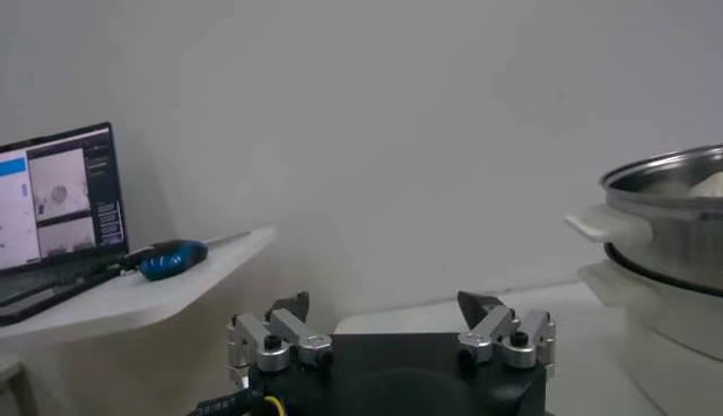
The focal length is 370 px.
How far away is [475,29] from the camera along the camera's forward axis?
610 mm

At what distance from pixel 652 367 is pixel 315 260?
20.89 inches

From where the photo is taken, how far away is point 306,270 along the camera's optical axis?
730 millimetres

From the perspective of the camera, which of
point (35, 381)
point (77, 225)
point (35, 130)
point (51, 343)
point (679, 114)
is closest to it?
point (51, 343)

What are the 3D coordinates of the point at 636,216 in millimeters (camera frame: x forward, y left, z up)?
(307, -227, -4)

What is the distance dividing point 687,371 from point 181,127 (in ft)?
2.635

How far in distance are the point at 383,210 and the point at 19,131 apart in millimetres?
782

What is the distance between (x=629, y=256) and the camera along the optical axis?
33.3 centimetres

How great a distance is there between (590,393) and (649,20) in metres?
0.556

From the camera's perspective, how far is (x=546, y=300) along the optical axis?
0.614m

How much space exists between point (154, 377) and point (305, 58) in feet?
2.478

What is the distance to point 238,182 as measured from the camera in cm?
71.8

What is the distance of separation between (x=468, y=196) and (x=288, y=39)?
425 millimetres

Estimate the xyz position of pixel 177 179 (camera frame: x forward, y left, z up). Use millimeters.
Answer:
(736, 373, 64)

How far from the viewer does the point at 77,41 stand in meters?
0.724

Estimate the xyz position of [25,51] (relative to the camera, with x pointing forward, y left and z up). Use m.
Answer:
(0.744, 0.686, 0.323)

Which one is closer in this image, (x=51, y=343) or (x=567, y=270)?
(x=51, y=343)

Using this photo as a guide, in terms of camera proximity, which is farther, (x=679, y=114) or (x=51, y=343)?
(x=679, y=114)

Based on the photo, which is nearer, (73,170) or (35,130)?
(73,170)

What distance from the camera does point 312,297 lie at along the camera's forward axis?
74.0 centimetres

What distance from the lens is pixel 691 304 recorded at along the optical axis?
0.907 ft

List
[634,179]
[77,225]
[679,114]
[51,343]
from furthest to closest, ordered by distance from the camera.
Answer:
1. [77,225]
2. [679,114]
3. [634,179]
4. [51,343]

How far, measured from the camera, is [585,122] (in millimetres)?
606
